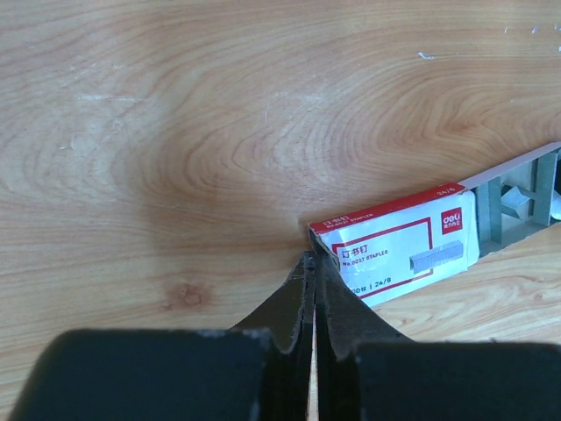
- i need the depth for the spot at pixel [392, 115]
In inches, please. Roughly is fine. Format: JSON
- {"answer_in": 6}
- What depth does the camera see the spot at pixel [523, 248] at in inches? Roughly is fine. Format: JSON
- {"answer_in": 7}
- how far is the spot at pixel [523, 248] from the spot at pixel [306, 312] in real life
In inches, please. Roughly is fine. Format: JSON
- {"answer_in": 6}
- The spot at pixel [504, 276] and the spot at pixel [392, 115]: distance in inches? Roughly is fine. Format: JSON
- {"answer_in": 4}
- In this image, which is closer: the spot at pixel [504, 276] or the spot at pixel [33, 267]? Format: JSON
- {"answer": "spot at pixel [33, 267]"}
